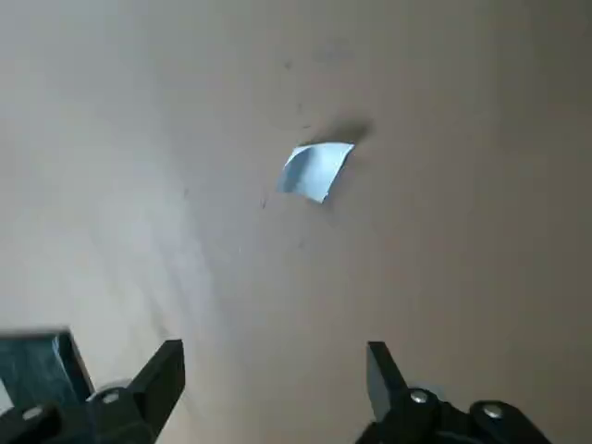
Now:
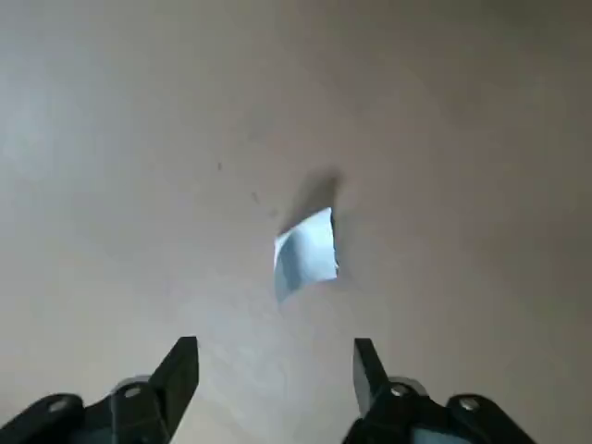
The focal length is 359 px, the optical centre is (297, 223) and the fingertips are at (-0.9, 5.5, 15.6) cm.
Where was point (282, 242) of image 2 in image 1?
[300, 151]
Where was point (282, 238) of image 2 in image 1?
[301, 148]
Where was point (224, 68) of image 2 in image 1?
out of view
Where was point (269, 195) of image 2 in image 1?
[310, 111]
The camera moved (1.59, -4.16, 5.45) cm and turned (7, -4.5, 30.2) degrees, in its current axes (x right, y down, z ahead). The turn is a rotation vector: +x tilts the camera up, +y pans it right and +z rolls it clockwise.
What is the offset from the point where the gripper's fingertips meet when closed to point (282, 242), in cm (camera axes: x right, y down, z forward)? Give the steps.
Same point in image 1: (300, 151)
Lens distortion: small
Corrected for the turn = (300, 151) rotated by (-7, 4.5, -30.2) degrees = (302, 195)
Parallax in y = 195 - 242 = -47 px
Pixels from centre = 195 - 223 = -28 px
Depth = (focal length * move down - pixels from centre * move ahead) / parallax = (359 * (-4.16) - (-28) * 5.45) / (-47) = (-1493.44 - (-152.6)) / (-47) = -1340.84 / (-47) = 28.5 cm
Right of the camera = (x - centre x) * depth / focal length = (282 - 297) * 28.5 / 359 = -1.2 cm
Down from the camera = (y - centre y) * depth / focal length = (242 - 223) * 28.5 / 359 = 1.5 cm
From the fingertips = (right, down, depth) - fingertips = (-1.2, 1.5, 28.5) - (-0.9, 5.5, 15.6) = (-0.3, -4.0, 12.9) cm
Between the fingers? no
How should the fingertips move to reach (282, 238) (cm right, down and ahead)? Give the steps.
Same point in image 1: (301, 148)
Lens distortion: small
Corrected for the turn = (301, 148) rotated by (-7, 4.5, -30.2) degrees = (301, 192)
Parallax in y = 192 - 238 = -46 px
Pixels from centre = 192 - 223 = -31 px
Depth = (focal length * move down - pixels from centre * move ahead) / parallax = (359 * (-4.16) - (-31) * 5.45) / (-46) = (-1493.44 - (-168.95)) / (-46) = -1324.49 / (-46) = 28.8 cm
Right of the camera = (x - centre x) * depth / focal length = (282 - 297) * 28.8 / 359 = -1.2 cm
Down from the camera = (y - centre y) * depth / focal length = (238 - 223) * 28.8 / 359 = 1.2 cm
From the fingertips = (right, down, depth) - fingertips = (-1.2, 1.2, 28.8) - (-0.9, 5.5, 15.6) = (-0.3, -4.3, 13.2) cm
Between the fingers? no
